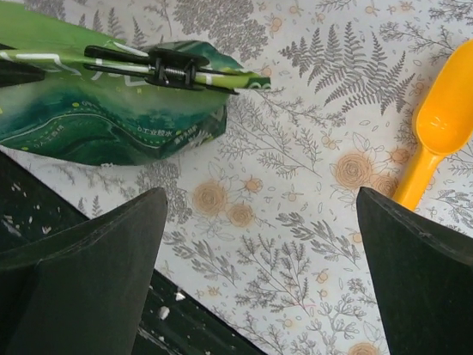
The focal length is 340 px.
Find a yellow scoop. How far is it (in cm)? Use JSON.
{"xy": [449, 119], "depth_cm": 34.6}
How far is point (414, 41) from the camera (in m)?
0.39
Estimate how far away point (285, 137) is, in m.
0.40
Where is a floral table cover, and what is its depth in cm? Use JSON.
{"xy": [333, 71], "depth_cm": 39.3}
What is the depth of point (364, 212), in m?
0.14
